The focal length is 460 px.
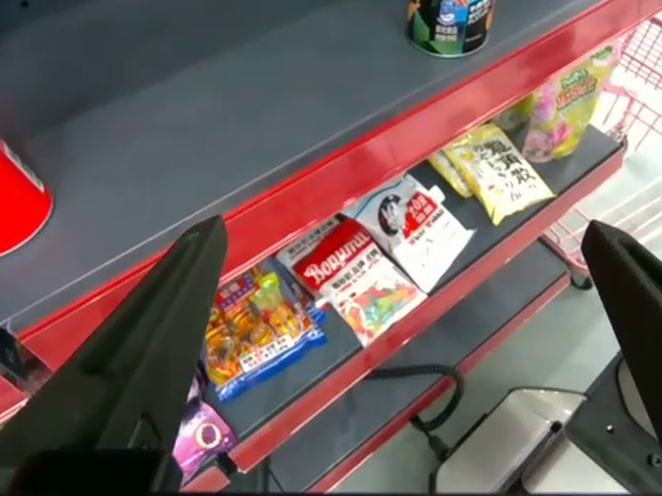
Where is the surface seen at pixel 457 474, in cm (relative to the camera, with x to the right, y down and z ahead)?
(23.8, 42.4, 84.0)

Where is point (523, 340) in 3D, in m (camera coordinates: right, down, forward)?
(0.513, 0.247, 1.184)

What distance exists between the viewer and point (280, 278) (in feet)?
2.297

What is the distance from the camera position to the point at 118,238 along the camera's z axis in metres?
0.285

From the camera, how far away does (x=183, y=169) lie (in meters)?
0.312

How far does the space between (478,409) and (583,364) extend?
0.322 metres

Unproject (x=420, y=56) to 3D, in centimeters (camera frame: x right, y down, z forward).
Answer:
(7.1, -14.9, 35.7)

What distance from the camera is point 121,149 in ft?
1.076

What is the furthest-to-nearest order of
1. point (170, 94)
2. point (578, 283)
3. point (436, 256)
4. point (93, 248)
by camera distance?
1. point (578, 283)
2. point (436, 256)
3. point (170, 94)
4. point (93, 248)

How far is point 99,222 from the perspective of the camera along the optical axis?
11.55 inches

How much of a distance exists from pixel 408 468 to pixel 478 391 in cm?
25.4

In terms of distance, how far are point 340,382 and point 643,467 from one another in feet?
1.346

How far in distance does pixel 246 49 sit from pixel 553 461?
38.6cm

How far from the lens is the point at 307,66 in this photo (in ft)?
1.188

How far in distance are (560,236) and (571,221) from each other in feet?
0.384

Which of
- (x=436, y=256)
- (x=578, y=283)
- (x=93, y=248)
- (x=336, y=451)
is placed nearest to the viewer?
(x=93, y=248)

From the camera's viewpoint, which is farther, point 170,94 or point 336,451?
point 336,451

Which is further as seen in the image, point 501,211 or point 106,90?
point 501,211

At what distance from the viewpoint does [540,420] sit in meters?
0.867

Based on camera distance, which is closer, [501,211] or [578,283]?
[501,211]

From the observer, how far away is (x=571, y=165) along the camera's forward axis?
82.7 cm

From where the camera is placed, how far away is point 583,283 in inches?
48.24

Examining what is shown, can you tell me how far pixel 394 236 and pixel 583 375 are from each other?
0.779 metres
